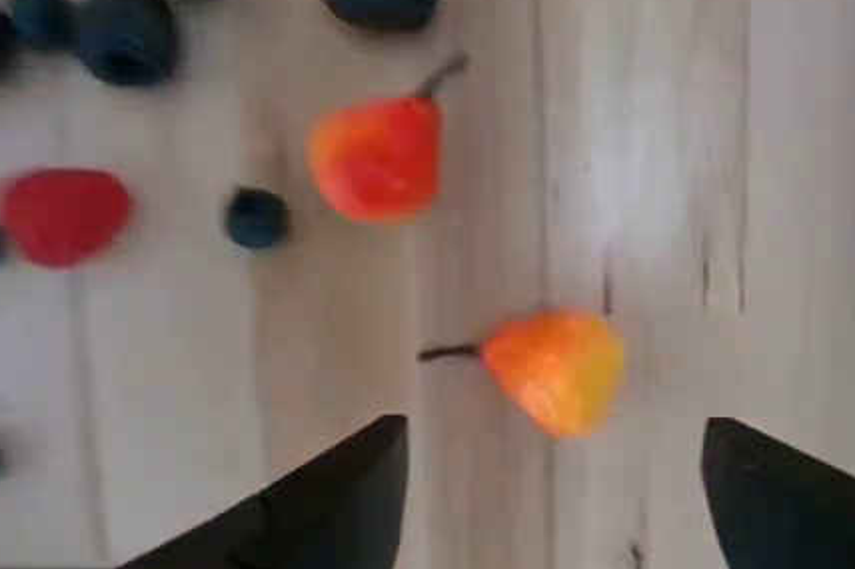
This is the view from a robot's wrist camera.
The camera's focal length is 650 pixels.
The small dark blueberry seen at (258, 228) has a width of 0.6 in.
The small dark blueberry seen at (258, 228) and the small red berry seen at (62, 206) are 1.7 in apart.
